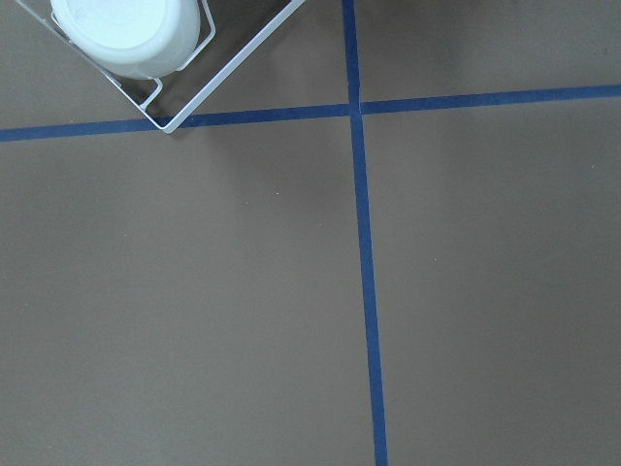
[request] What distance is the spot at pixel (262, 347) from the camera at?
(A) 362 millimetres (B) 166 millimetres (C) 792 millimetres
[reply] (A)
[request] What distance is the spot at pixel (584, 368) from the camera at?
(A) 583 millimetres (B) 222 millimetres (C) 360 millimetres
[reply] (C)
[request] Measure the spot at pixel (595, 173) to the spot at pixel (287, 54), straight line.
(A) 179 millimetres (B) 264 millimetres
[reply] (B)
[request] So how far is the spot at pixel (310, 135) from the spot at pixel (262, 347)?
(A) 299 millimetres (B) 174 millimetres
[reply] (B)
[request] How far is the spot at pixel (401, 276) located from the spot at pixel (584, 368)?
(A) 81 millimetres (B) 164 millimetres
[reply] (B)
[request] Looking at this photo, what's the depth of the spot at pixel (401, 276)?
(A) 756 millimetres (B) 523 millimetres (C) 362 millimetres (D) 250 millimetres
[reply] (C)
[request] From the camera, how far is the spot at pixel (310, 135)?
(A) 543 millimetres (B) 362 millimetres
[reply] (B)
[request] Checking: how far is the spot at pixel (182, 326) from my camera right now?
(A) 533 millimetres (B) 363 millimetres
[reply] (B)
